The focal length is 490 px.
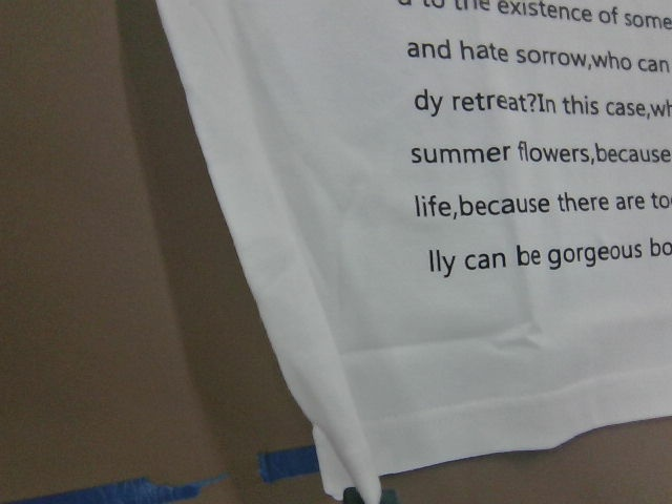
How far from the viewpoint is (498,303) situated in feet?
0.670

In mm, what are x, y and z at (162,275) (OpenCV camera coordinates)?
(-62, 7, 173)

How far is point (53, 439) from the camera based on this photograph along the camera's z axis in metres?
0.160

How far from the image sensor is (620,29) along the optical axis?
23.3 centimetres

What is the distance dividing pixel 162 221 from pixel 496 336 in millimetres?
139

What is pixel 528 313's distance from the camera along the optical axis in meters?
0.207

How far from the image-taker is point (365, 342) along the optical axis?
188 millimetres

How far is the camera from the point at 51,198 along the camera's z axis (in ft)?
0.543

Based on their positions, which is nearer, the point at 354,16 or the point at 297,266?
the point at 297,266

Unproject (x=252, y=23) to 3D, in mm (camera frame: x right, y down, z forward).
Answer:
(-32, -88, 186)

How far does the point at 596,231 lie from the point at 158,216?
18.7 cm

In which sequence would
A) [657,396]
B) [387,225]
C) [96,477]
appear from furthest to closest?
1. [657,396]
2. [387,225]
3. [96,477]

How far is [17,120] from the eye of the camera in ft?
0.540

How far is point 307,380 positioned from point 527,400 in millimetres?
103

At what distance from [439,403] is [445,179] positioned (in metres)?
0.091

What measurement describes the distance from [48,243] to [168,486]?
0.303 feet

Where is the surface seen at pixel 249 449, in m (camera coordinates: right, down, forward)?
(-0.031, 0.070, 0.175)

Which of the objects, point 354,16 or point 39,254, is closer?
point 39,254

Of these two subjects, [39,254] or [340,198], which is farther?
[340,198]

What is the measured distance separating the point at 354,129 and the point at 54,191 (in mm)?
111

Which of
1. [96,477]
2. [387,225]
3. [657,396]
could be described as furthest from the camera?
[657,396]

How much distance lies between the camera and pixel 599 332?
0.709 feet

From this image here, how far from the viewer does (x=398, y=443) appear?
189 millimetres
